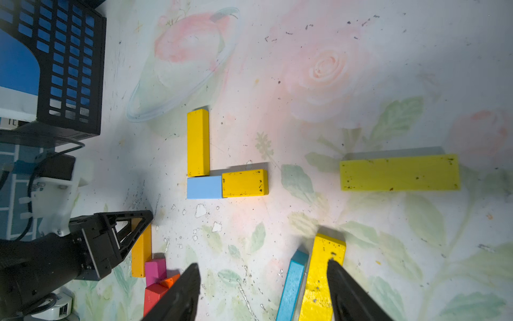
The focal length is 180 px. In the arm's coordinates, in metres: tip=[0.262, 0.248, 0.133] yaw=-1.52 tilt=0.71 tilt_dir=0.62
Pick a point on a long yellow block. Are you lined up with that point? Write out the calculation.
Long yellow block: at (423, 173)
Going straight down, the gripper lands at: (303, 224)
Gap right in the picture: about 0.107 m
Gap up in the picture: about 0.052 m
Picture right, in the arm's axes = (cos(yaw), sin(yaw)) = (cos(-1.52), sin(-1.52)) = (0.051, -0.999)
Picture up, in the arm's axes = (-sin(yaw), cos(yaw)) = (0.999, 0.051)
Move = gap right * picture right + gap up * picture up = 0.107 * (0.051, -0.999) + 0.052 * (0.999, 0.051) = (0.057, -0.104) m
New position = tip + move = (0.262, 0.248) + (0.057, -0.104) = (0.319, 0.144) m
Length of the move = sqrt(0.057^2 + (-0.104)^2) = 0.119 m
Lined up (within 0.02 m)? 0.119 >= 0.02, so no
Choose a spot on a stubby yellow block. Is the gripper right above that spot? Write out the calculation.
Stubby yellow block: at (198, 143)
Going straight down, the gripper lands at: (303, 224)
Gap right in the picture: about -0.142 m
Gap up in the picture: about 0.097 m
Picture right, in the arm's axes = (cos(yaw), sin(yaw)) = (cos(-1.52), sin(-1.52)) = (0.051, -0.999)
Picture up, in the arm's axes = (-sin(yaw), cos(yaw)) = (0.999, 0.051)
Move = gap right * picture right + gap up * picture up = -0.142 * (0.051, -0.999) + 0.097 * (0.999, 0.051) = (0.090, 0.147) m
New position = tip + move = (0.262, 0.248) + (0.090, 0.147) = (0.352, 0.395) m
Length of the move = sqrt(0.090^2 + 0.147^2) = 0.172 m
Lined up (within 0.02 m)? 0.172 >= 0.02, so no
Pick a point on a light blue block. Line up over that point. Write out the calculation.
Light blue block: at (203, 186)
Going straight down, the gripper lands at: (303, 224)
Gap right in the picture: about -0.130 m
Gap up in the picture: about 0.040 m
Picture right, in the arm's axes = (cos(yaw), sin(yaw)) = (cos(-1.52), sin(-1.52)) = (0.051, -0.999)
Picture up, in the arm's axes = (-sin(yaw), cos(yaw)) = (0.999, 0.051)
Move = gap right * picture right + gap up * picture up = -0.130 * (0.051, -0.999) + 0.040 * (0.999, 0.051) = (0.033, 0.132) m
New position = tip + move = (0.262, 0.248) + (0.033, 0.132) = (0.295, 0.380) m
Length of the move = sqrt(0.033^2 + 0.132^2) = 0.136 m
Already lined up (within 0.02 m)? 0.136 >= 0.02, so no
